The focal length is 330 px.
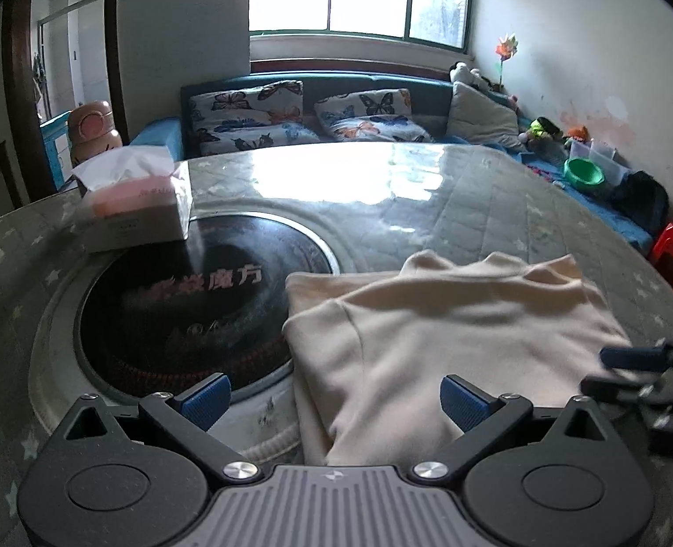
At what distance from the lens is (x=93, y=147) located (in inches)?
11.84

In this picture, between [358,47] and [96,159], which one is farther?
[358,47]

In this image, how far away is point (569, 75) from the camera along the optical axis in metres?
1.53

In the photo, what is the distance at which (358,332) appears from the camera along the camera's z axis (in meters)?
0.18

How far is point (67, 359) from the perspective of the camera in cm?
17.4

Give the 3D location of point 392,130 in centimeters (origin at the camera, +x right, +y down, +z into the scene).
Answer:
(29.7, -77.1, 162.1)

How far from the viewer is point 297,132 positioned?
5.021 feet

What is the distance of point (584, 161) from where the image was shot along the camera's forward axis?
141.2 cm

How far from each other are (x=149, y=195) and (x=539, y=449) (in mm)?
320

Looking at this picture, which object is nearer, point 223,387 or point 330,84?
point 223,387

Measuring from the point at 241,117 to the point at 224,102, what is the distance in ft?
0.42

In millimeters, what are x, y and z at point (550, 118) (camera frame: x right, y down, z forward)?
(1580, -1191, 1847)

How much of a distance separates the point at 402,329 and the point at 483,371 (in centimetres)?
5.3

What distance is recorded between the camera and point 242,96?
1.45 m

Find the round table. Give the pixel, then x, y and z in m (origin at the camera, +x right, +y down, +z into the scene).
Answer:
(488, 195), at (0.215, -0.114, 0.418)

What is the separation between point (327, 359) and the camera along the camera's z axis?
176mm

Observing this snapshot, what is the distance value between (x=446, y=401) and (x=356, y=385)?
0.05 m

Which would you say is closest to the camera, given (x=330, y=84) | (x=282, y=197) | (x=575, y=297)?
(x=575, y=297)
